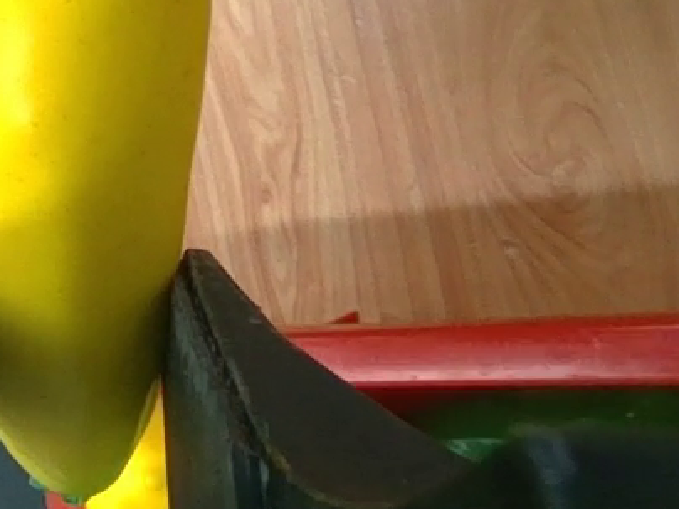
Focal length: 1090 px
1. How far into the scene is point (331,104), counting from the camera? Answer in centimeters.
34.7 centimeters.
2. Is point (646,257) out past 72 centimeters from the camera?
No.
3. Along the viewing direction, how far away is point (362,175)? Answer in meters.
0.347 meters.
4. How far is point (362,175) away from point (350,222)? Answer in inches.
0.6 inches.
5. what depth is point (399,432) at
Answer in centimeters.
9.0 centimeters.
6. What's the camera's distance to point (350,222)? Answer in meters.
0.351 meters.
